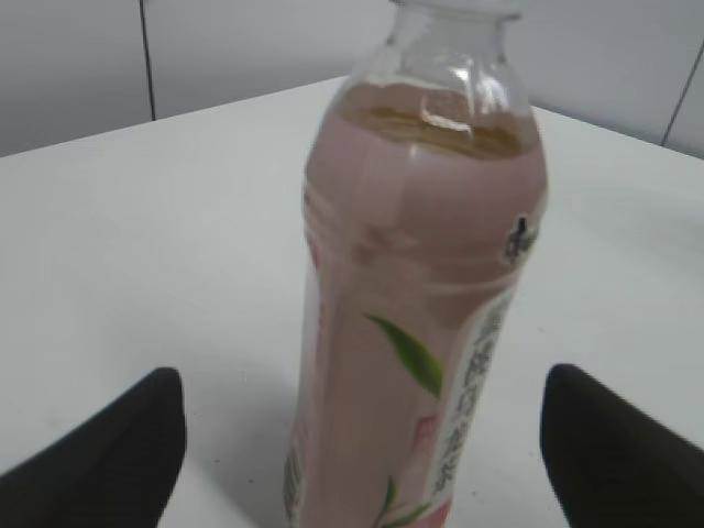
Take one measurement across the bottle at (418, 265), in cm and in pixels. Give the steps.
True span ≈ 5.6 cm
Endpoints: (310, 258), (520, 272)
Span in the image = sqrt((520 - 310)^2 + (272 - 258)^2) = 210 px
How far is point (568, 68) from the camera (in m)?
0.717
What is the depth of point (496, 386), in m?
0.297
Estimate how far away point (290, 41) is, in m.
0.723
